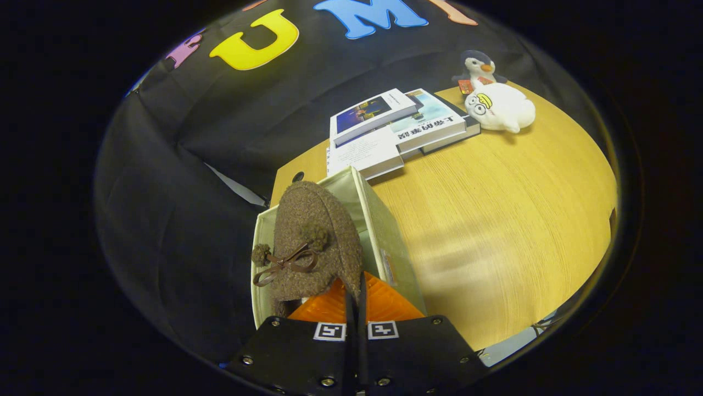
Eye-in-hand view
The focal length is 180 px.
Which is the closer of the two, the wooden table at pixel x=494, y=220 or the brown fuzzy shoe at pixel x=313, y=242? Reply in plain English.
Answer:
The closer one is the brown fuzzy shoe.
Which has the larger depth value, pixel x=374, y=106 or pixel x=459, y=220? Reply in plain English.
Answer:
Pixel x=374, y=106 is the farther one.
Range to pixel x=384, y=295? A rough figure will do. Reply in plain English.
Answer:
102 millimetres or so.
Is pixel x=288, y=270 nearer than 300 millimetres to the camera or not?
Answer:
Yes.
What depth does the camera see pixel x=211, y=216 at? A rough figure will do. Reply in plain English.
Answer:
Looks like 612 millimetres.
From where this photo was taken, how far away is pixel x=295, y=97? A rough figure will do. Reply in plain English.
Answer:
539 millimetres or so.
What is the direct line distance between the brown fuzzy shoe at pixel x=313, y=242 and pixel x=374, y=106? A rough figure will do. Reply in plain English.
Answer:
Approximately 450 millimetres.
